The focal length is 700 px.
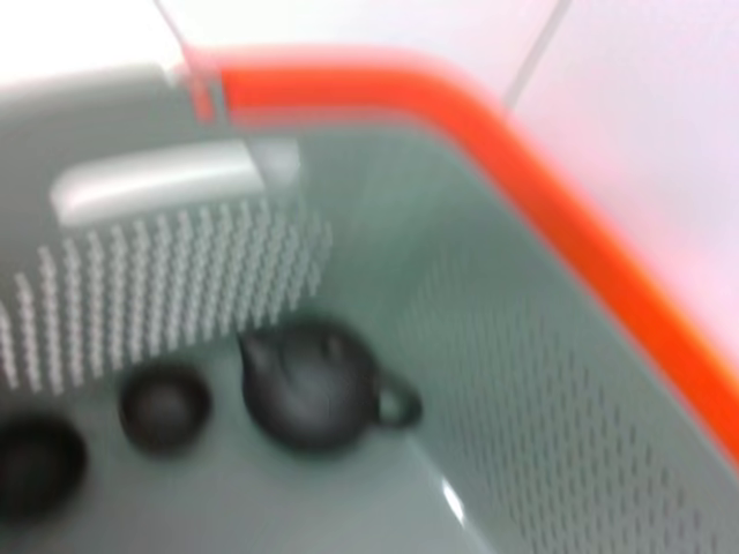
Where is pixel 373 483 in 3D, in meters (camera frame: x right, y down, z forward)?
(-0.002, 0.117, 0.404)

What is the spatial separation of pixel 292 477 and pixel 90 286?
15.3cm

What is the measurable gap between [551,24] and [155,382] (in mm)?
269

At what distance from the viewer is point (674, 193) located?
29.4 centimetres

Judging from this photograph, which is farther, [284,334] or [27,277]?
[284,334]

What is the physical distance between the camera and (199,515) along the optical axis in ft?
1.188

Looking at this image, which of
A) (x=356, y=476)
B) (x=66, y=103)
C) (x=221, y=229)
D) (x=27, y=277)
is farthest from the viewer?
(x=356, y=476)

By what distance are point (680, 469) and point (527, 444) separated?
8.3cm

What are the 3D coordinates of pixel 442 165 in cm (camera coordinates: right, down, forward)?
(3.3, -5.7, 34.6)

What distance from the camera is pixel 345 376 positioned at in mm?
375

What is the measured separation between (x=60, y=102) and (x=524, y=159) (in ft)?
0.624

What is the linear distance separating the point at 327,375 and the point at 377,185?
0.344 ft

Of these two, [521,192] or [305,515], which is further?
[305,515]

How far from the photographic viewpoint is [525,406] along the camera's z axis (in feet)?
1.165

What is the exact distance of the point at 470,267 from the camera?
0.356 m

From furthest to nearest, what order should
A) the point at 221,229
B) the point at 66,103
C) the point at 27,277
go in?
the point at 221,229, the point at 27,277, the point at 66,103

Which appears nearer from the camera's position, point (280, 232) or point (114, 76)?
point (114, 76)

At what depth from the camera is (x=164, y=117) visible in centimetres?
26.1

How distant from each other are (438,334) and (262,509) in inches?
5.25

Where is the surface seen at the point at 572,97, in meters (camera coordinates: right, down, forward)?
(0.090, -0.085, 0.324)

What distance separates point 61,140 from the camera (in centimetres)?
24.0

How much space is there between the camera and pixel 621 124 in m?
0.305

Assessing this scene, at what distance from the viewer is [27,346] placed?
326 millimetres
